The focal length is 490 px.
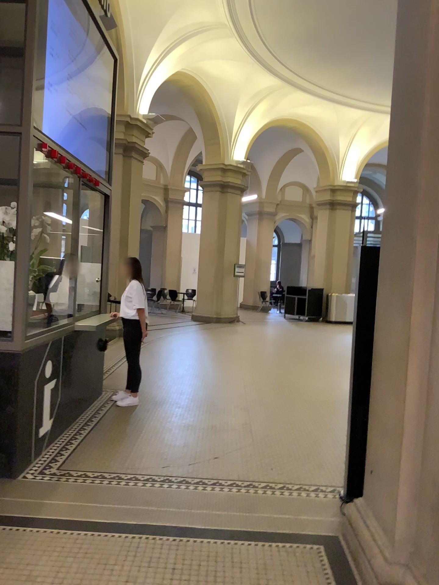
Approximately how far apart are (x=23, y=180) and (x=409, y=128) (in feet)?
8.33

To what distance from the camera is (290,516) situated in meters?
3.17

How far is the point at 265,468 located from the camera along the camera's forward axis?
3900mm

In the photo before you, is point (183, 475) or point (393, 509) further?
point (183, 475)

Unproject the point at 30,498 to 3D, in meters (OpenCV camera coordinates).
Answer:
(-1.25, 1.36, 3.19)

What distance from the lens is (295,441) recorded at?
4523mm

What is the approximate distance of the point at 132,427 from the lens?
464 centimetres

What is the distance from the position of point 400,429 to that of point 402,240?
3.03ft

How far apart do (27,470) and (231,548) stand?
1691mm

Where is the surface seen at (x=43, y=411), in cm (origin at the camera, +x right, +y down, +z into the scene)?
(-144, 98, 396)

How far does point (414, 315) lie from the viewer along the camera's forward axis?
2.31 meters

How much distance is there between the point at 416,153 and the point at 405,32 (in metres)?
0.80

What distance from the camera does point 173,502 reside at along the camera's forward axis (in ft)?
10.7

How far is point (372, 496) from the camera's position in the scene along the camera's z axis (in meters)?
2.67

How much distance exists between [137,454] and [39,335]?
1.26 metres

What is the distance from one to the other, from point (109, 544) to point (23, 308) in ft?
5.58

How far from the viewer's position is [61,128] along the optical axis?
160 inches

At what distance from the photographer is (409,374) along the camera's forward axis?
7.59ft

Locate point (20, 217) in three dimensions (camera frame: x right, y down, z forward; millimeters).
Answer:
(-1428, -527, 3475)
